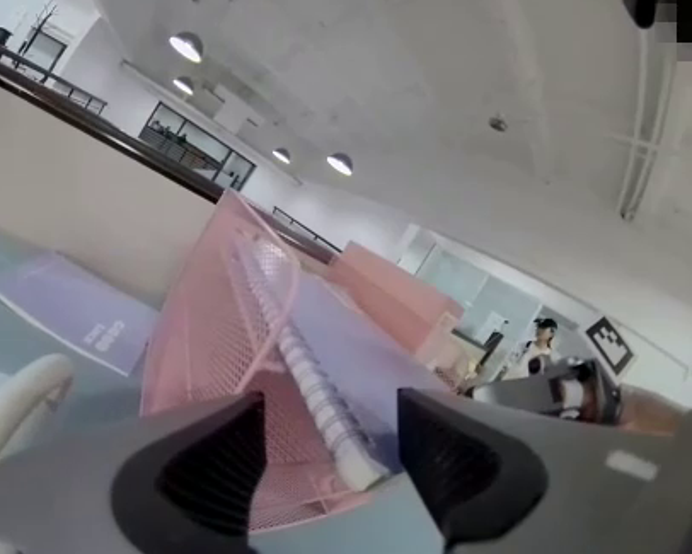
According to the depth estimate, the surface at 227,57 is 3.83 metres from the camera.
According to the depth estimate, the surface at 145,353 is 0.31 metres from the camera.
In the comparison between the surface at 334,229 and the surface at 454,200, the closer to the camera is the surface at 454,200.
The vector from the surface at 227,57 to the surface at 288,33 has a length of 1.94 metres.
